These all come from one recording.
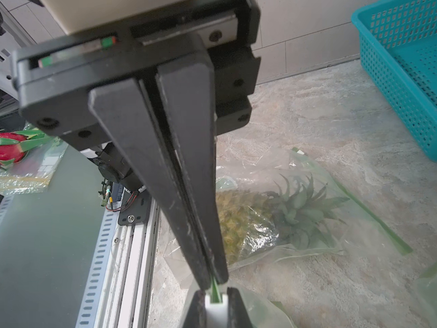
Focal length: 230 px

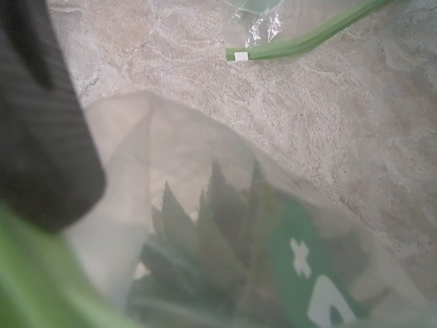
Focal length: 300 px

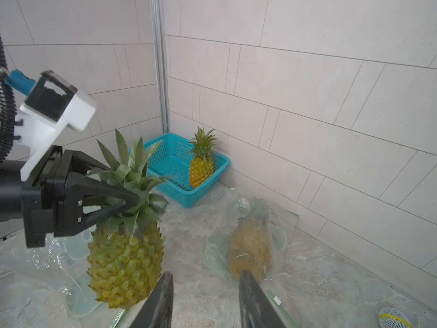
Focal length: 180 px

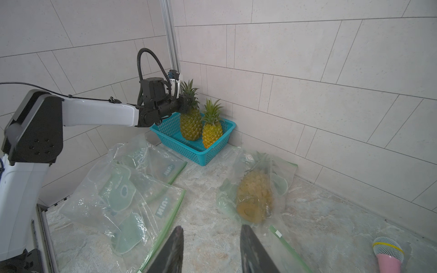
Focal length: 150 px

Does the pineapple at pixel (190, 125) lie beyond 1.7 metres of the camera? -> no
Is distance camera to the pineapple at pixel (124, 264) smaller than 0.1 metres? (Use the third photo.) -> no
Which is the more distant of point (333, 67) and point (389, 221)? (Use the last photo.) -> point (389, 221)
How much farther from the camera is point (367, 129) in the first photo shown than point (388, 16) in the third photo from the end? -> 0.125 metres
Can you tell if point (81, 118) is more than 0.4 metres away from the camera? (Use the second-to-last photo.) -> no
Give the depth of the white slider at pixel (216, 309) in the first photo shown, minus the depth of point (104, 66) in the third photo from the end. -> -0.299 metres
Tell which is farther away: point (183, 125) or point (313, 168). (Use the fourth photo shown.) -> point (183, 125)
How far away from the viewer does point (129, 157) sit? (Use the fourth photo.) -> around 0.622 metres
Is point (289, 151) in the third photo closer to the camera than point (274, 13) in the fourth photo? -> no
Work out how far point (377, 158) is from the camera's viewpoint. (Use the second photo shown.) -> around 0.313 metres
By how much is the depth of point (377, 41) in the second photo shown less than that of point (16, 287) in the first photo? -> 0.162 metres
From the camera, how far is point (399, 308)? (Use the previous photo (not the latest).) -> around 0.469 metres
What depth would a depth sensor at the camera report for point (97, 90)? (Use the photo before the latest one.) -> around 0.605 metres
